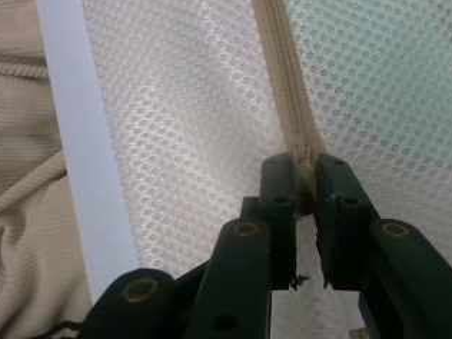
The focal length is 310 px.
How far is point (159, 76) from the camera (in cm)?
14.3
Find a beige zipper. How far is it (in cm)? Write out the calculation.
Pixel: (302, 136)
Opposite edges: (274, 99), (305, 90)
Apparent span = √((305 - 274)² + (99 - 90)²) = 32 px
Real span ≈ 1.2 cm
Distance = focal length × real span / apparent span = 310 × 1.2 / 32 = 11.6 cm
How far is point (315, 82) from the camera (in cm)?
13.0
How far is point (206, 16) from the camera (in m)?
0.139
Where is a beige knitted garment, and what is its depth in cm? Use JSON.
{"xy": [27, 292], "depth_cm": 20.1}
